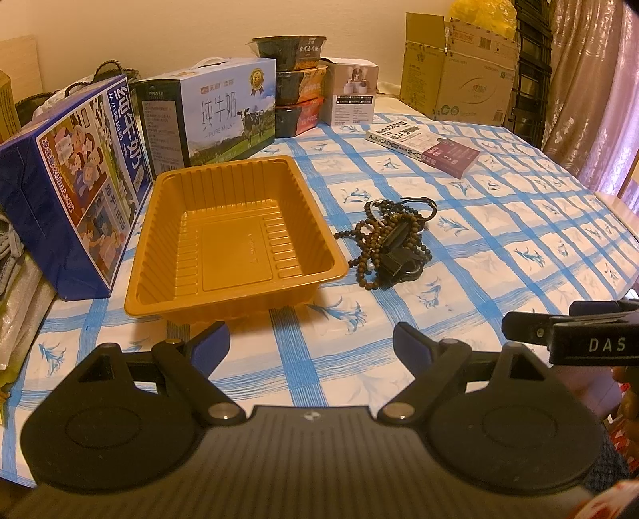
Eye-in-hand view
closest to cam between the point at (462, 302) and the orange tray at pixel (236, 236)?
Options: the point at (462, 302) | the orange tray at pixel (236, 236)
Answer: the point at (462, 302)
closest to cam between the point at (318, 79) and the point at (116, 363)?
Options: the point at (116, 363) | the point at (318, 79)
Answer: the point at (116, 363)
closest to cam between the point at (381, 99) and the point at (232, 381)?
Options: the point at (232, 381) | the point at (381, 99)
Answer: the point at (232, 381)
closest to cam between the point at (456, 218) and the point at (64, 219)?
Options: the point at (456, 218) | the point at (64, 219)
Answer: the point at (64, 219)
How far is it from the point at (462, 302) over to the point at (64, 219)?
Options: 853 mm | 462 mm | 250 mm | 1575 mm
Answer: 462 mm
